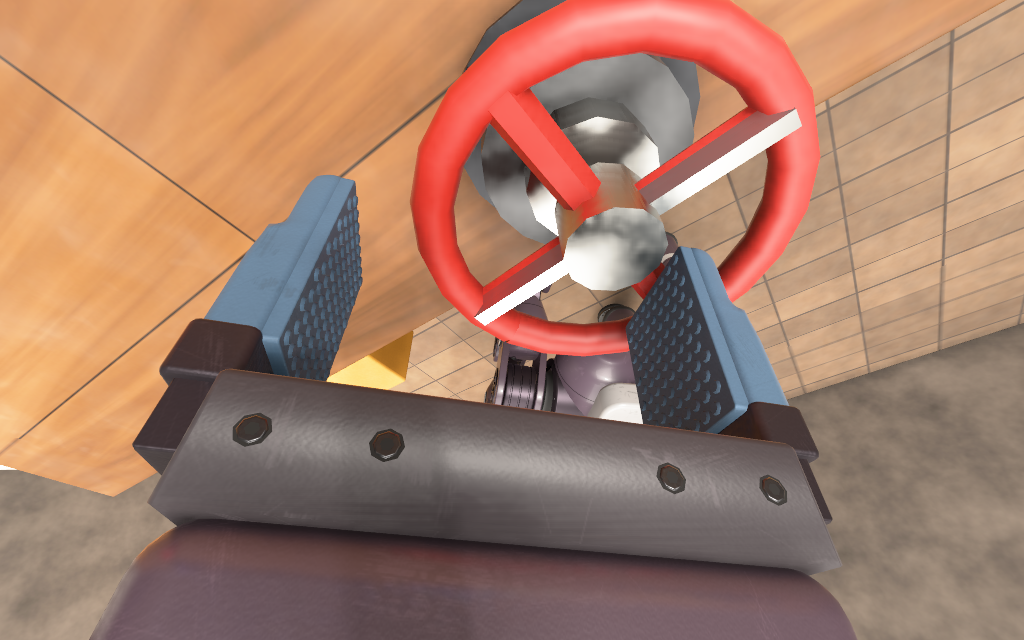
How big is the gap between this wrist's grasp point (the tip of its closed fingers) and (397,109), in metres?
0.088

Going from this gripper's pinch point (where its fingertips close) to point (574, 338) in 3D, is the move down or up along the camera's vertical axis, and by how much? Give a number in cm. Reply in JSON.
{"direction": "down", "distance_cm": 2.3}

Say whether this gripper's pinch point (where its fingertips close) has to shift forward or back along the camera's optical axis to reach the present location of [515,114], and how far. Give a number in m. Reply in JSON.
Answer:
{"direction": "back", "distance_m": 0.032}

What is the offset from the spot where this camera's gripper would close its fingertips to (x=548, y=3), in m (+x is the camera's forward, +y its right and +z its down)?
(0.013, 0.012, -0.088)

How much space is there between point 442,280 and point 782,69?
0.320 feet

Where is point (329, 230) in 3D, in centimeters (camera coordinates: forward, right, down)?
(9.6, -4.0, -2.0)

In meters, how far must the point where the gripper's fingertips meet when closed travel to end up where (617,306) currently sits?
1.195

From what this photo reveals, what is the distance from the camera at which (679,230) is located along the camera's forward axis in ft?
3.769

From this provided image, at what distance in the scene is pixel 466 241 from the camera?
0.214 m

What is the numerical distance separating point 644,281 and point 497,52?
0.251 feet

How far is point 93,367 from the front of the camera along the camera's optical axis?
0.896 ft

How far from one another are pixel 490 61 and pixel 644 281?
0.076m

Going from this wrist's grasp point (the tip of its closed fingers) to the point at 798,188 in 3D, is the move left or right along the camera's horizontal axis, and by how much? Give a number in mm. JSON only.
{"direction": "right", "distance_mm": 75}

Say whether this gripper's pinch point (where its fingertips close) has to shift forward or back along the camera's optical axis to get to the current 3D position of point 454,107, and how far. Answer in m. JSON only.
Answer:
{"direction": "back", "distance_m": 0.033}

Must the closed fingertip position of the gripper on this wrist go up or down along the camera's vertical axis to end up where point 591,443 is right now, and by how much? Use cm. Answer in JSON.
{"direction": "down", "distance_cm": 3.6}

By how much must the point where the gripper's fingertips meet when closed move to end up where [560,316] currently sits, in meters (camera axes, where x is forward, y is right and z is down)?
(1.236, 0.153, 0.006)

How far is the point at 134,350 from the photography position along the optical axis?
0.263 meters

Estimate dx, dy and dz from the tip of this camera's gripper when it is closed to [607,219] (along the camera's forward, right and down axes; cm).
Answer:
(-2.1, 2.4, -0.9)

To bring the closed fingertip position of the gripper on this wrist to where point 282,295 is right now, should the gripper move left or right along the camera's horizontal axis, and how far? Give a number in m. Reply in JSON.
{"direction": "left", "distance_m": 0.043}

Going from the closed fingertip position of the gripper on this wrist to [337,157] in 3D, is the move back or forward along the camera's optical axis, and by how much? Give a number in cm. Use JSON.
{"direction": "forward", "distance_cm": 5.2}
